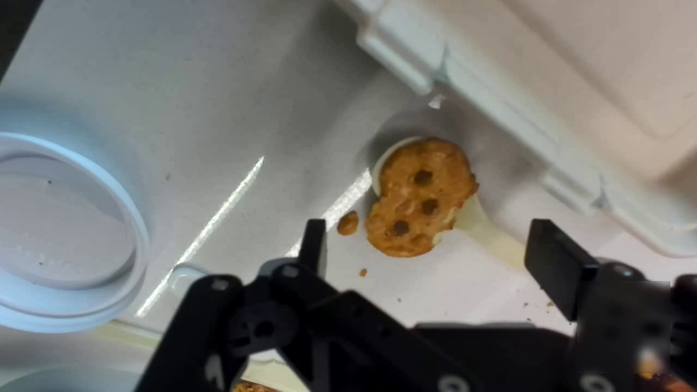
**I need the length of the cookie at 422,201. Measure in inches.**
~2.3 in.

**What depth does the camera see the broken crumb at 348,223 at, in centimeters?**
~18.5 cm.

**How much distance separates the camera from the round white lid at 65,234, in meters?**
~0.178 m.

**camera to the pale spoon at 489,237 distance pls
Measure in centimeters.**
~19.4 cm.

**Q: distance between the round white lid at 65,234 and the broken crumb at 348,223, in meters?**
~0.126 m.

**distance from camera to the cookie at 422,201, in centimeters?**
~17.2 cm.

